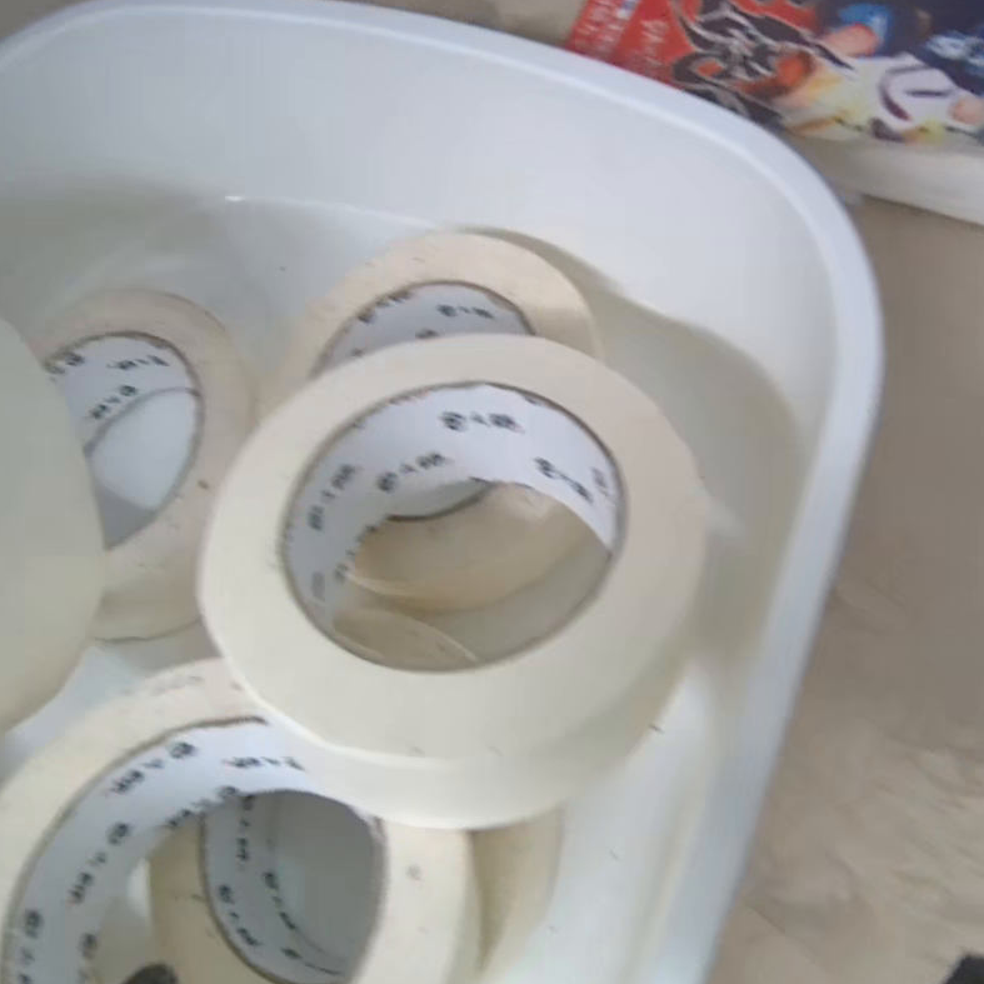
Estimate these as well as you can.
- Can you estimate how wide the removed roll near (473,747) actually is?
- 11.1 cm
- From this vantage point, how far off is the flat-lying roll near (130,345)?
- 32.4 cm
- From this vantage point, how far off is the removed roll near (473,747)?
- 17.3 cm
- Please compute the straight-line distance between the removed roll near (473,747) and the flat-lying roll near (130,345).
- 23.9 cm
